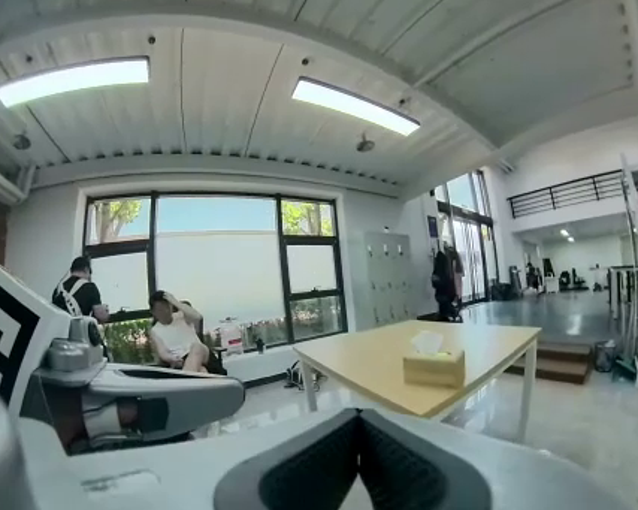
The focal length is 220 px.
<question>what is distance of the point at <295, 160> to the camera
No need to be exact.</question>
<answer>Roughly 3.0 m.</answer>
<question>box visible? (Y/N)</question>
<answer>Y.</answer>
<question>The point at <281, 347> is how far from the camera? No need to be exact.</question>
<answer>2.8 m or so.</answer>
